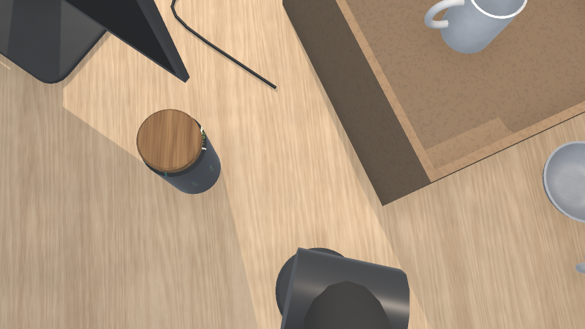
Depth of the jar at (178, 151) from the viewer? Use millimetres. -> I'd say 397 mm.
how about the mug at (472, 21), is it farther than 400 mm from the camera
Yes or no? -> yes
Which one is closer to the lens, the surface at (375, 27) or the surface at (192, 299), in this image? -> The surface at (192, 299) is nearer the lens.
What is the distance between the mug at (472, 21) and the jar at (178, 151), measured point to point? Use millimetres. -> Looks like 374 mm.
distance camera the surface at (323, 197)
Use millimetres. -> Close to 532 mm.
how far behind the surface at (169, 160), depth-wise, is the surface at (469, 66)? Use millimetres. -> The surface at (469, 66) is farther by 179 mm.
